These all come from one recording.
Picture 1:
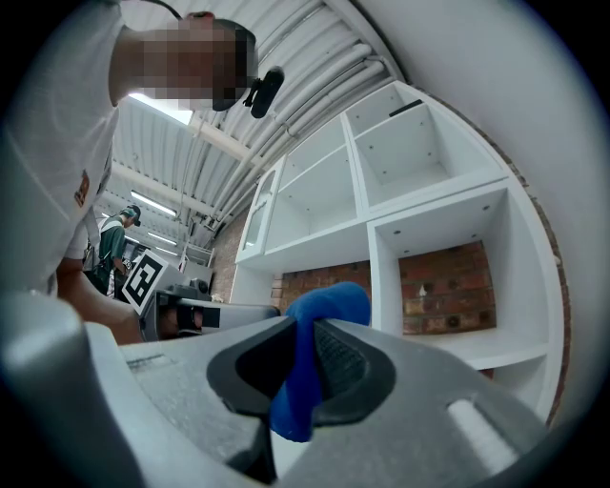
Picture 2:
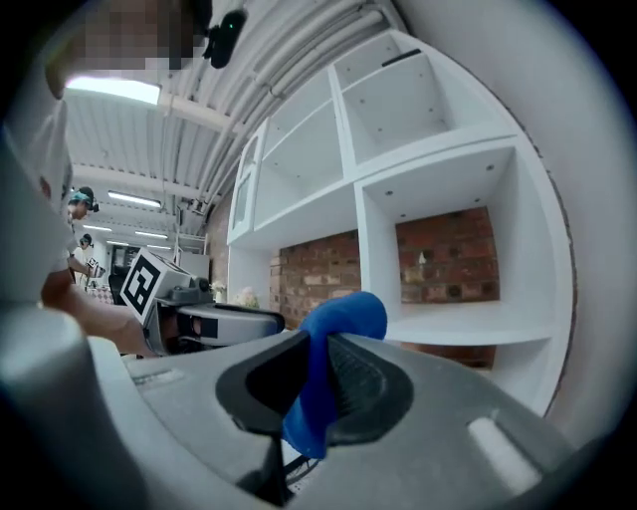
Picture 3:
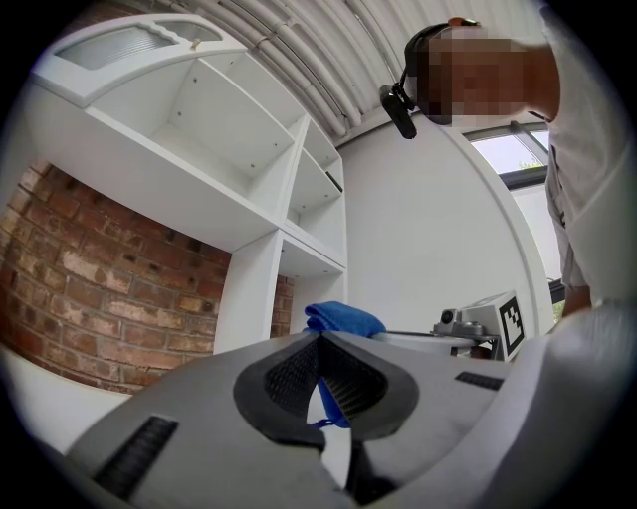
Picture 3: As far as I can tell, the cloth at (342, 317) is 5.0in from the camera.
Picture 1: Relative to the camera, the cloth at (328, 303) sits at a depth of 4.3in.
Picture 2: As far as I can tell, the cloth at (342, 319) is 4.3in from the camera.
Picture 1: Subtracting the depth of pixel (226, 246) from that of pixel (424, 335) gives -80.8in.
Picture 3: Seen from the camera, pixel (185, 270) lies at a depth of 14.1in.
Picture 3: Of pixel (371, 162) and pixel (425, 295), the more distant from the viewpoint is pixel (371, 162).
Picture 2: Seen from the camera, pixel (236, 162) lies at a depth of 62.3in.
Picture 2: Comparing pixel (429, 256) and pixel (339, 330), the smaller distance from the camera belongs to pixel (339, 330).
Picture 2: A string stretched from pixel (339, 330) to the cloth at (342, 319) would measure 0.3in.
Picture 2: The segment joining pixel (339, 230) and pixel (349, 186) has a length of 10.5in.
